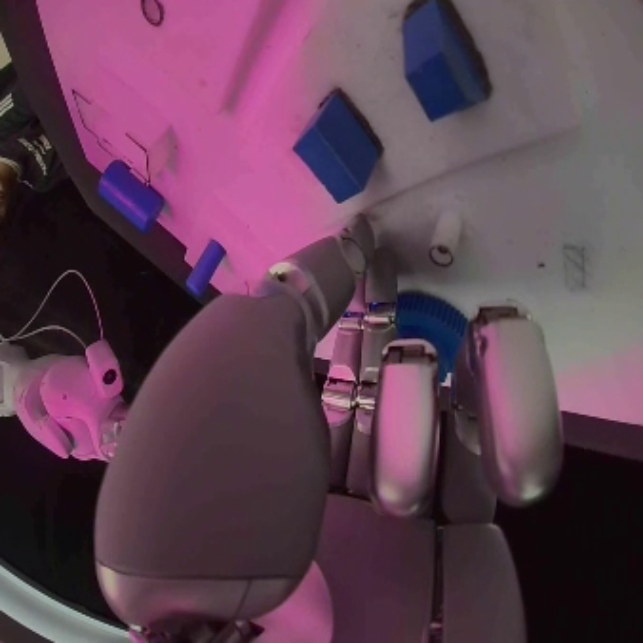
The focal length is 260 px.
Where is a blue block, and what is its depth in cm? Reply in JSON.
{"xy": [339, 145], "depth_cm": 6.4}
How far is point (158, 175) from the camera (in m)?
0.182
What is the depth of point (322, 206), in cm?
10.8
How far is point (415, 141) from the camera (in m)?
0.064
